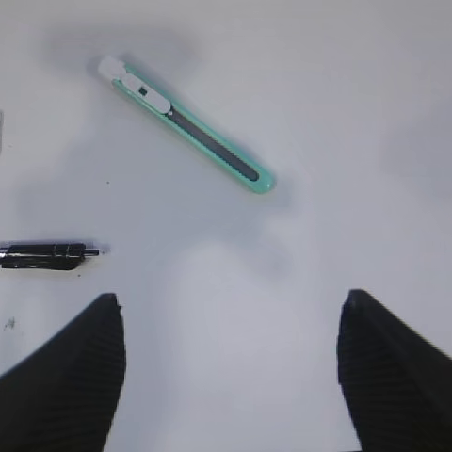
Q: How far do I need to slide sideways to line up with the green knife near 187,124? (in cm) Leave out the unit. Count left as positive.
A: 2.2
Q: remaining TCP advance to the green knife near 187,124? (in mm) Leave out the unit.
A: 181
